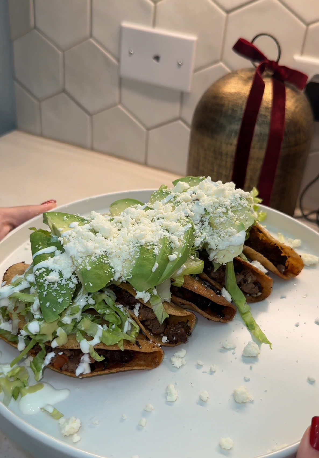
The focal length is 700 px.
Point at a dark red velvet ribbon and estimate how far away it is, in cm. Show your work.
Position in the image: (253, 113)
Edge pixels: (263, 203), (267, 58)
Size in the image = sqrt((267 - 263)^2 + (203 - 58)^2) = 145 px
Real size ≈ 18.3 cm
Depth = focal length * real size / size in the image = 700 * 18.3 / 145 = 88.3 cm
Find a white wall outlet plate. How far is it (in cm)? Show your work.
Position in the image: (157, 56)
Edge pixels: (121, 42), (192, 70)
Size in the image = sqrt((192 - 121)^2 + (70 - 42)^2) = 76 px
Real size ≈ 11.4 cm
Depth = focal length * real size / size in the image = 700 * 11.4 / 76 = 105.0 cm
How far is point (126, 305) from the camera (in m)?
0.738
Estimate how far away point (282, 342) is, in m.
0.731
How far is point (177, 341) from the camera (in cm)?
72.6
